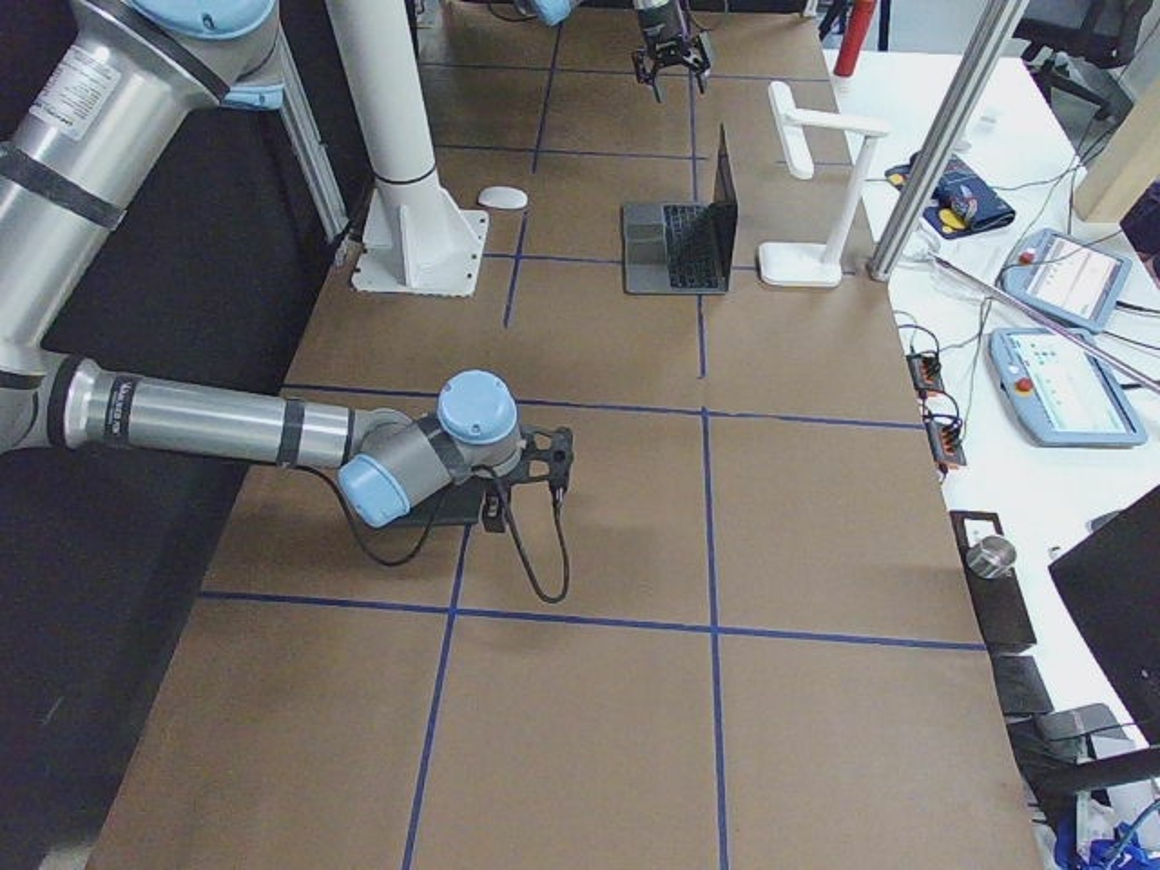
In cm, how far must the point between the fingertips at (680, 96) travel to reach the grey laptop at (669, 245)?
30.8
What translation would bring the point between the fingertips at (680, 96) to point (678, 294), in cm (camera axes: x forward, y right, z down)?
12.2, 1.5, 35.7
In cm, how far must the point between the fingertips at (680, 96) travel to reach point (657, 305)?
39.9
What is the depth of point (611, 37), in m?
2.067
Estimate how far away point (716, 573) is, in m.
1.058
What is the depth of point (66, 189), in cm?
51.9
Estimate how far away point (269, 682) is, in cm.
96.4
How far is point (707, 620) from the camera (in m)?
1.013
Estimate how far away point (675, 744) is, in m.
0.915
